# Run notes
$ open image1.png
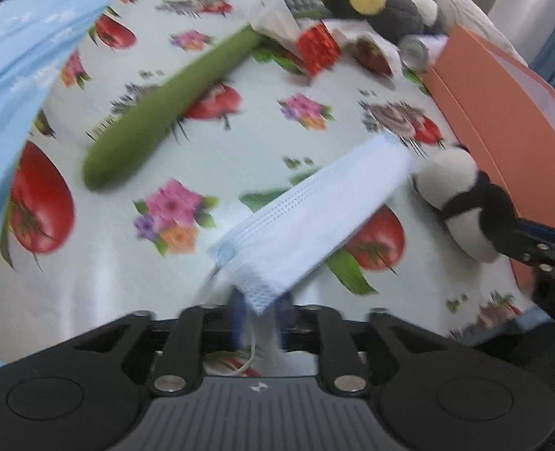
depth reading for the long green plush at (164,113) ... 225 millimeters
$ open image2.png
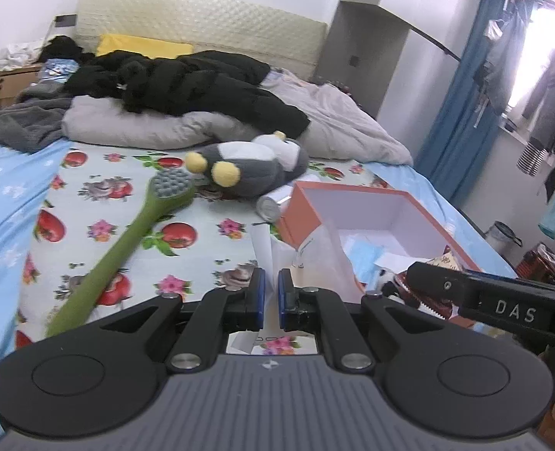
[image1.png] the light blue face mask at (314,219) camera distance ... 166 millimeters
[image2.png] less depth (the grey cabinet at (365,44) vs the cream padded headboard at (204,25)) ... the cream padded headboard
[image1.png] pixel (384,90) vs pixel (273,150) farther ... pixel (384,90)
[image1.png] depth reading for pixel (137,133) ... 205 millimeters
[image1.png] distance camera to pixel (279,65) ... 332 millimeters
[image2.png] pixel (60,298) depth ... 324 millimeters
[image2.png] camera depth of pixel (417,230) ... 624 millimeters
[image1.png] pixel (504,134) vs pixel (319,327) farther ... pixel (504,134)
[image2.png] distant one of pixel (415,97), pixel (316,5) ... pixel (415,97)
